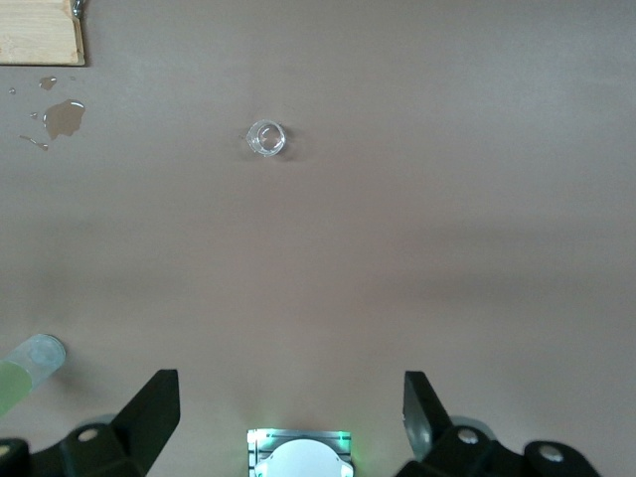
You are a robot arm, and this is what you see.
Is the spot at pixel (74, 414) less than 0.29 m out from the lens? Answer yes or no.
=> No
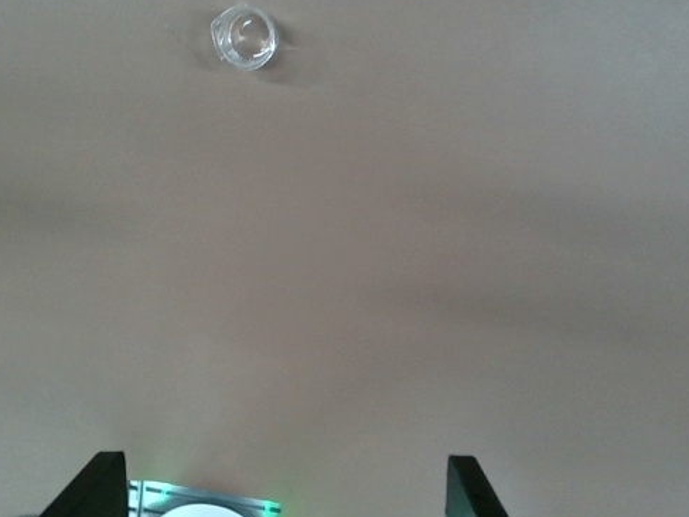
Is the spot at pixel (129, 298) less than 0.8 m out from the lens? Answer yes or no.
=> Yes
